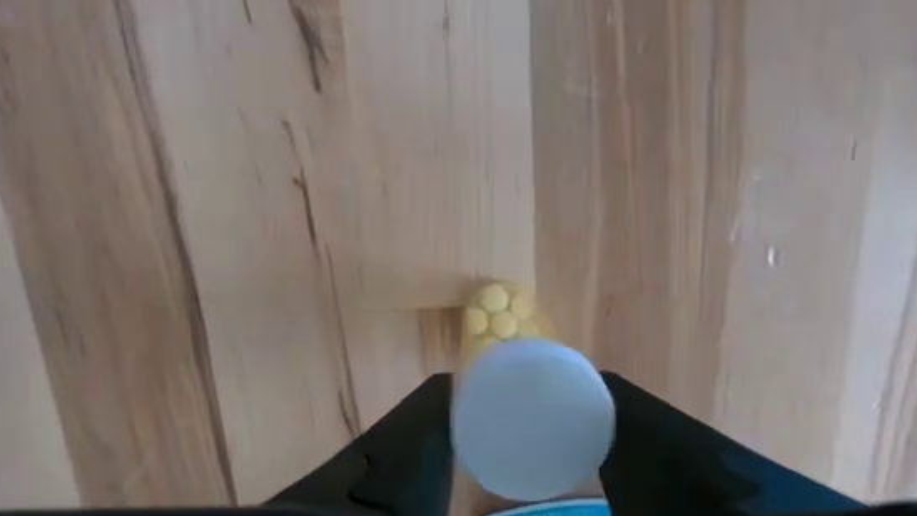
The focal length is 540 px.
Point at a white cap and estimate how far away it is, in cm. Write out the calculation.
Position in the image: (533, 403)
Edges: (533, 339), (533, 500)
Size in pixels = 500 - 339 = 161 px
Physical size ≈ 2.6 cm
Depth = focal length * physical size / size in pixels = 540 * 2.6 / 161 = 8.7 cm
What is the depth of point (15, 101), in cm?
12.5
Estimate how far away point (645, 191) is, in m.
0.138
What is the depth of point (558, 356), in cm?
8.5
